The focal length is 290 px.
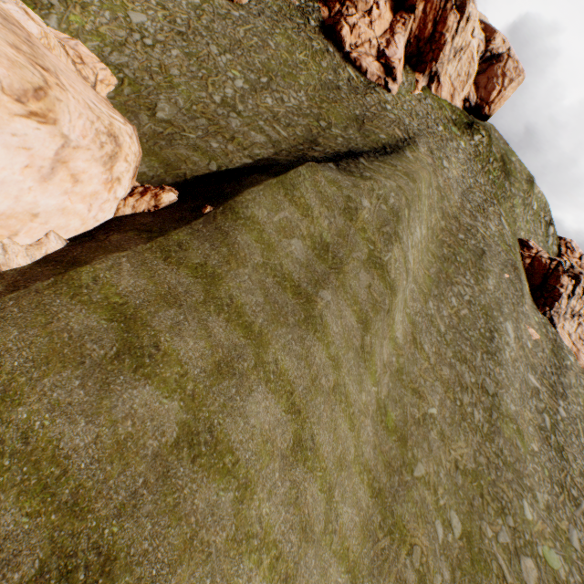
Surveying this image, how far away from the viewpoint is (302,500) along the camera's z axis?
1015cm

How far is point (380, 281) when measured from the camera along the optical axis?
56.6ft

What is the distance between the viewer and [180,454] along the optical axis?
8266mm

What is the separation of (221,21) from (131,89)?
47.9 feet

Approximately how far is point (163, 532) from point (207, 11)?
3937 centimetres

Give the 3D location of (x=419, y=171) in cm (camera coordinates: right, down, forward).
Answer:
(1142, -1084, 2619)

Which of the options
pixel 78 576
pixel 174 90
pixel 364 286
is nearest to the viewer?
pixel 78 576

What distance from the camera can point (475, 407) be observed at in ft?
68.8

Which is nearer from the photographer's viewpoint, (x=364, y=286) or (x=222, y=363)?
(x=222, y=363)

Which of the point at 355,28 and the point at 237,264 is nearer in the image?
the point at 237,264

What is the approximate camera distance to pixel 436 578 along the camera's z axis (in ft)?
45.8

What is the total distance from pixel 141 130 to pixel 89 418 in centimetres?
1909

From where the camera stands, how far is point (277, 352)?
11.3 m

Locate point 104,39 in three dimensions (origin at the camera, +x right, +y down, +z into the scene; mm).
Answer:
(-13917, -18726, 21672)

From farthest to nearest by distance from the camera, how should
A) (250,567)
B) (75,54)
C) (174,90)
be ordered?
1. (174,90)
2. (75,54)
3. (250,567)

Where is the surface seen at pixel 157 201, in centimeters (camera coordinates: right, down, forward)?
(-627, -423, 1359)

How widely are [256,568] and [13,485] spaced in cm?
659

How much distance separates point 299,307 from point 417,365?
11.2 meters

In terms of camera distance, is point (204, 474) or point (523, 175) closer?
point (204, 474)

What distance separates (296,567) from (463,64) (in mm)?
61445

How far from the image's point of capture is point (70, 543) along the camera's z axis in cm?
658

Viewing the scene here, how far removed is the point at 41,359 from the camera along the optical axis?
7578 mm

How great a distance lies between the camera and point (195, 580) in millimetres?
7250
